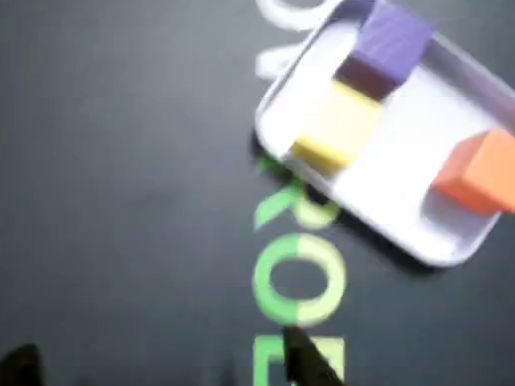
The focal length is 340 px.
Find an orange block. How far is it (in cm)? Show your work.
Position in the image: (491, 171)
Edges: (469, 208), (513, 136)
Size in pixels = √((513 − 469)² + (208 − 136)²) = 84 px
Physical size ≈ 3.5 cm
Depth = focal length × physical size ÷ size in pixels = 340 × 3.5 ÷ 84 = 14.2 cm
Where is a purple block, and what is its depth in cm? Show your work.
Position in the image: (394, 36)
Edges: (358, 37), (414, 67)
Size in pixels = √((414 − 358)² + (67 − 37)²) = 64 px
Physical size ≈ 2.7 cm
Depth = focal length × physical size ÷ size in pixels = 340 × 2.7 ÷ 64 = 14.3 cm
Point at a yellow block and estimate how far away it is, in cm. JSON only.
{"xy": [340, 122], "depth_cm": 14.5}
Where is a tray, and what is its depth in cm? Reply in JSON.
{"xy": [452, 98], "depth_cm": 17.2}
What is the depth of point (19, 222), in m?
0.161
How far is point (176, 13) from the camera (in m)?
0.173
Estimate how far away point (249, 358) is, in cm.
16.1
